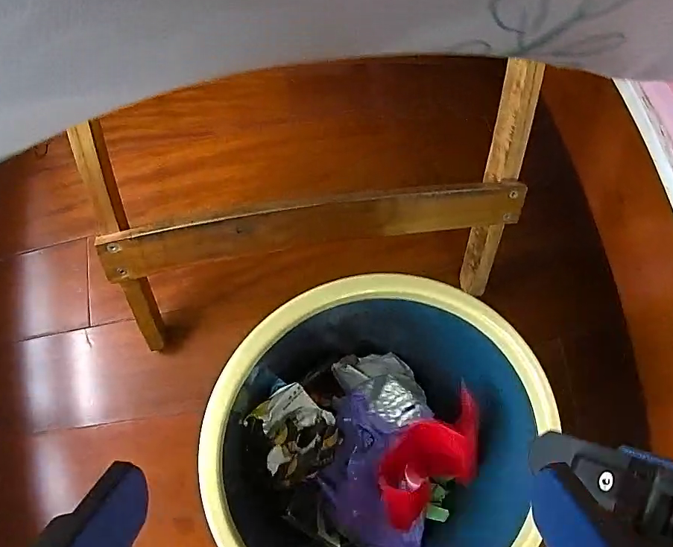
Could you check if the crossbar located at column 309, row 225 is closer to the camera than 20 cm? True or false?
False

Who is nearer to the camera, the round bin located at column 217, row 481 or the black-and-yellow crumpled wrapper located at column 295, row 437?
The round bin

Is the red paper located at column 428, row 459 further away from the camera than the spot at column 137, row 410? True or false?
False

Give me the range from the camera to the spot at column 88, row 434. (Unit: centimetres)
45.2 cm

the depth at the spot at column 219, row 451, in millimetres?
248 mm

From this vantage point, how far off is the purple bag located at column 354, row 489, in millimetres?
319 mm

